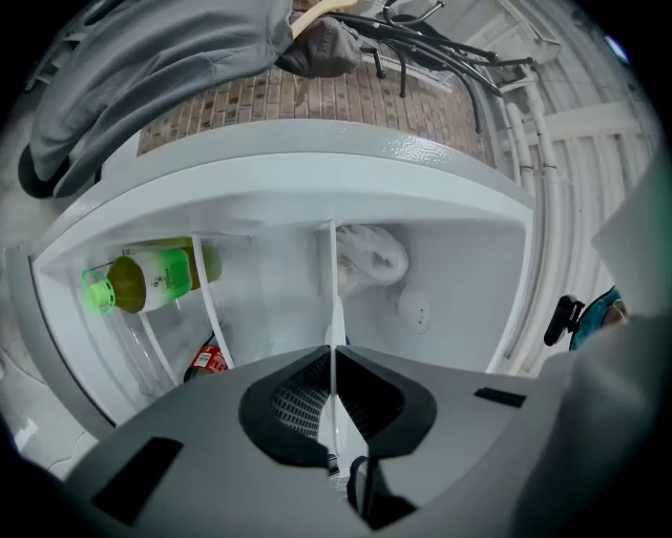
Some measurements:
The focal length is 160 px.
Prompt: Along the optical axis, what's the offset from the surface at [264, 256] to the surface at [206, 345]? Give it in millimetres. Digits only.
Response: -148

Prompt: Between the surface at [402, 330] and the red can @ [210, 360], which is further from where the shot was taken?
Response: surface at [402, 330]

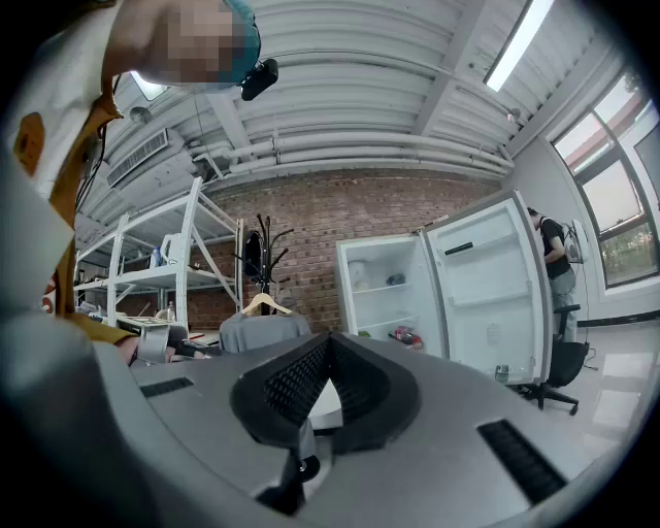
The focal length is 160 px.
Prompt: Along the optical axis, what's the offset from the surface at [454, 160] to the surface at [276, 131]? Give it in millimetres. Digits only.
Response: -280

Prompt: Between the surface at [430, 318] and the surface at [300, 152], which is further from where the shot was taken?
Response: surface at [300, 152]

